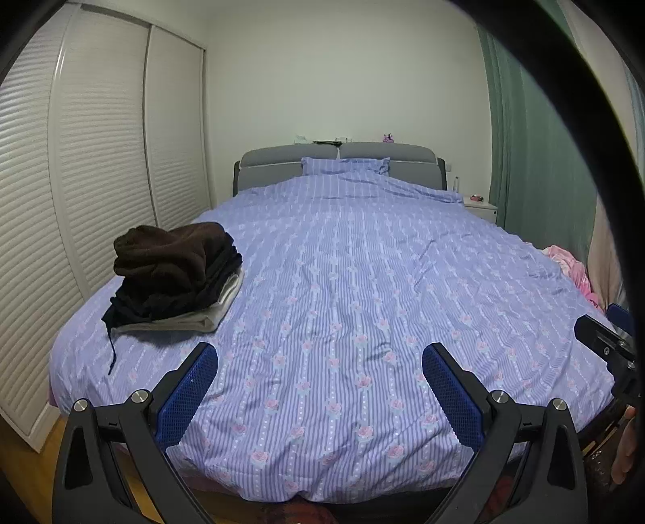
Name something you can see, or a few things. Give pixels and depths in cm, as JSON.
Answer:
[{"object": "bed", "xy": [363, 282], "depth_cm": 63.0}, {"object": "grey headboard", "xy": [289, 161], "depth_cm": 205.9}, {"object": "black drawstring", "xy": [112, 346], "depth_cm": 40.0}]

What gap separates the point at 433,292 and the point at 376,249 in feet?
0.927

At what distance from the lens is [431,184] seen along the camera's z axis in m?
1.897

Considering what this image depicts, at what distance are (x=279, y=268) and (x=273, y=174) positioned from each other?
1.635m

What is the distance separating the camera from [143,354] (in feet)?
1.325

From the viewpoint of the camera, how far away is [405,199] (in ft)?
5.027

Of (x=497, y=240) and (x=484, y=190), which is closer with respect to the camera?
(x=497, y=240)

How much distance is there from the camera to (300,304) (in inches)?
22.27

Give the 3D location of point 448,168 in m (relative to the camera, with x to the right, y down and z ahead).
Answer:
(1.275, -1.065, 2.108)

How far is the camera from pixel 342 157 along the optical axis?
6.609 feet

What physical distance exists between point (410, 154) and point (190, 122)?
2.205 m

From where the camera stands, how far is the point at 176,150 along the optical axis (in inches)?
73.68

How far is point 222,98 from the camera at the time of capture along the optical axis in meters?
2.090

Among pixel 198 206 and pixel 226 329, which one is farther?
pixel 198 206

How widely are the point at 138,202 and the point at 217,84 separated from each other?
5.457ft

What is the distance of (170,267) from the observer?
0.419 metres

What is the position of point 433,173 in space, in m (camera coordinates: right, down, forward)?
(0.981, -0.883, 1.890)

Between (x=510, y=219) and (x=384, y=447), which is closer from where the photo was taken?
(x=384, y=447)
